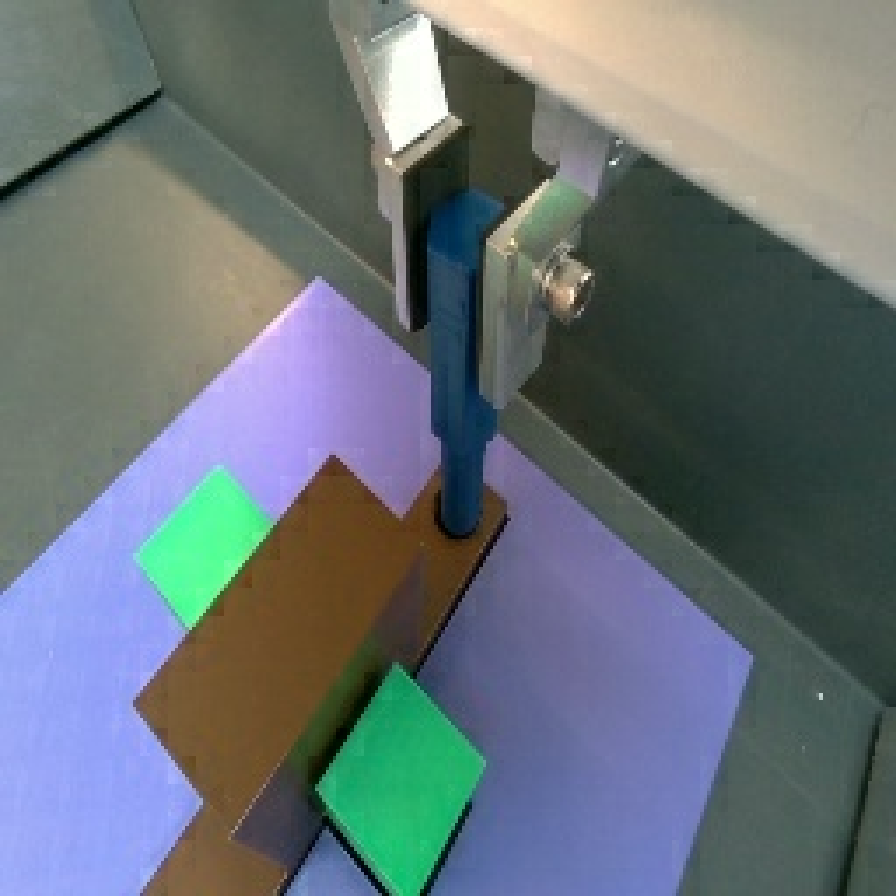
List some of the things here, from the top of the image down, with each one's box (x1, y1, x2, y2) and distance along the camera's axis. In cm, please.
purple mat: [0, 284, 749, 896]; 19.7 cm
brown block: [136, 458, 508, 896]; 11.3 cm
green block: [136, 469, 273, 630]; 15.2 cm
green block: [315, 665, 486, 896]; 13.1 cm

